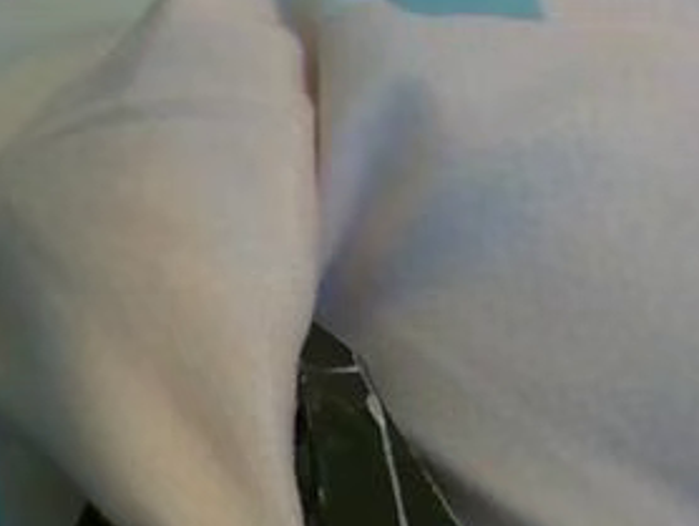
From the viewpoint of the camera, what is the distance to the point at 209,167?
9.8cm

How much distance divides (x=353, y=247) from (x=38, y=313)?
0.036m

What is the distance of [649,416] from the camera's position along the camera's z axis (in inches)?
3.51

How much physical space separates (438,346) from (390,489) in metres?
0.023

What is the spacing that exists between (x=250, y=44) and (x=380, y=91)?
0.057 ft

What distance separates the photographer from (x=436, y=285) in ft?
0.335

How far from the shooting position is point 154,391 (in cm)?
7.5

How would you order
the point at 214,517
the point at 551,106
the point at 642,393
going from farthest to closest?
the point at 551,106
the point at 642,393
the point at 214,517

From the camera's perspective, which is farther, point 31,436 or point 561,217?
point 561,217

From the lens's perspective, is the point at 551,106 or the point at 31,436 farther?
the point at 551,106

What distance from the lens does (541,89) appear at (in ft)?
0.375

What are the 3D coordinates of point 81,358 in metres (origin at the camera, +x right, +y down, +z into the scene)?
(-0.021, 0.008, 0.078)

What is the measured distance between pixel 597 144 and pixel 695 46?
0.025 m

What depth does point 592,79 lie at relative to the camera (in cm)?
11.6

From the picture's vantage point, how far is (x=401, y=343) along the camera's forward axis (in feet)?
0.329

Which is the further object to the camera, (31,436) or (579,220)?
(579,220)

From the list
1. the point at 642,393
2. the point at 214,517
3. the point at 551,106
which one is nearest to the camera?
the point at 214,517

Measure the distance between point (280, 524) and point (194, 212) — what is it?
3.2 centimetres

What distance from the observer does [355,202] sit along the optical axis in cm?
11.0

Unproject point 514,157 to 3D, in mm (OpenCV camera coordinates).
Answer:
(16, -11, 107)

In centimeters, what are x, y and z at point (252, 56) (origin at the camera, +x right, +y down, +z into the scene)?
(-1.1, -2.3, 11.7)

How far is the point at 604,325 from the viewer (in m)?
0.095

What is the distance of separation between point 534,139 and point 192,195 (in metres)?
0.036
